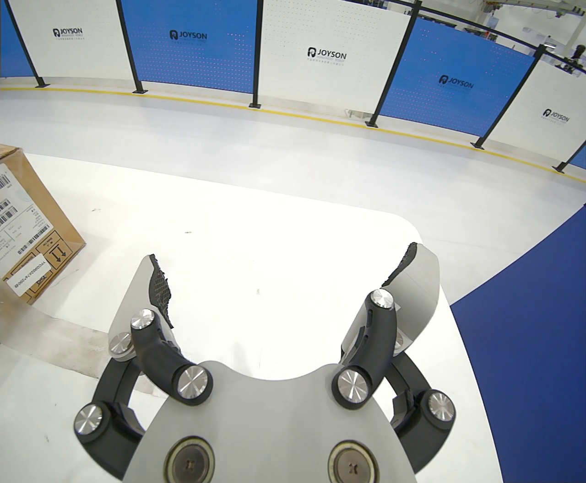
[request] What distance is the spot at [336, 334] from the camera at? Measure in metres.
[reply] Approx. 0.29 metres
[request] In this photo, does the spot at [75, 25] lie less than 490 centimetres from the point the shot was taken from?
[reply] Yes
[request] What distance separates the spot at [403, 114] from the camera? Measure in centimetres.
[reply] Approx. 247 centimetres
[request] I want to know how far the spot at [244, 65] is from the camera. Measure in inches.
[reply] Approx. 90 inches
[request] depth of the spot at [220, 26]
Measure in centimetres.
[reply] Approx. 206 centimetres
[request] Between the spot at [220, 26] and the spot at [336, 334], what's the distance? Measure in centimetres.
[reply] Approx. 289 centimetres
